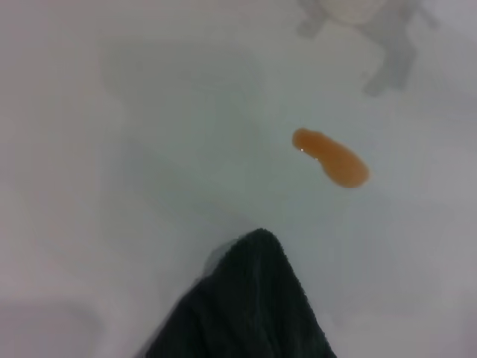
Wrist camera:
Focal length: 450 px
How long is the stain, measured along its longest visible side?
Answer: 5.7 centimeters
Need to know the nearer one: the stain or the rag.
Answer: The rag
